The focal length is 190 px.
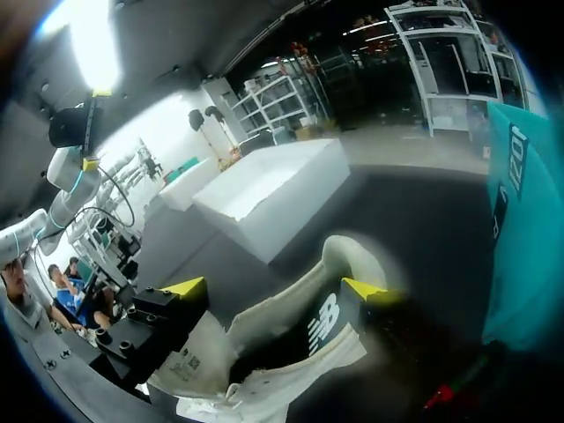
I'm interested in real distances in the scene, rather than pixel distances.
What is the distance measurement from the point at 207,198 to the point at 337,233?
1.398ft

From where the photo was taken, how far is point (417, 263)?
180 millimetres

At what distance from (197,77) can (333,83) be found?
3514 millimetres

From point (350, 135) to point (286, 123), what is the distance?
1.493 m

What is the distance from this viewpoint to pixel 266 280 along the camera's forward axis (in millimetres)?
287

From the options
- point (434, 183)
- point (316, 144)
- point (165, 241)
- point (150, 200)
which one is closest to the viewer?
point (434, 183)

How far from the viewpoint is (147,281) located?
484 millimetres

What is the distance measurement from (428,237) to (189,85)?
5366 millimetres

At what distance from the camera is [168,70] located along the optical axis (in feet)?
9.624

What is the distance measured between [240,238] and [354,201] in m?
0.228

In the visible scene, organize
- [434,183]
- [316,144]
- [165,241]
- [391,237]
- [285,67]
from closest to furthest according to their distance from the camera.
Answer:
[391,237] < [434,183] < [316,144] < [165,241] < [285,67]

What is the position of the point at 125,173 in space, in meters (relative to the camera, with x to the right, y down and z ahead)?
(-1.912, -0.500, 1.752)

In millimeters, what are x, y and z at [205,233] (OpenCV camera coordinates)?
(-217, 63, 542)

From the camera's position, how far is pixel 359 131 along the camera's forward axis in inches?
111.06

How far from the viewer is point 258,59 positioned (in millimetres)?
3651

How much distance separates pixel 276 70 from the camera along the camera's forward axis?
3.842 metres

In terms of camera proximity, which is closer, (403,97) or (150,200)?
(403,97)

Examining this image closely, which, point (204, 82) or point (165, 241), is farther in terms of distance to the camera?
point (204, 82)

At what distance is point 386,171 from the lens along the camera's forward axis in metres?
0.357

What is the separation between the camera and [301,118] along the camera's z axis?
3120 mm

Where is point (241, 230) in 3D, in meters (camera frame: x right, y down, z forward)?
(-0.053, 0.027, 0.275)

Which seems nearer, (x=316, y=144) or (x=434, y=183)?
(x=434, y=183)

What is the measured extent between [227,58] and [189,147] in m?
2.461
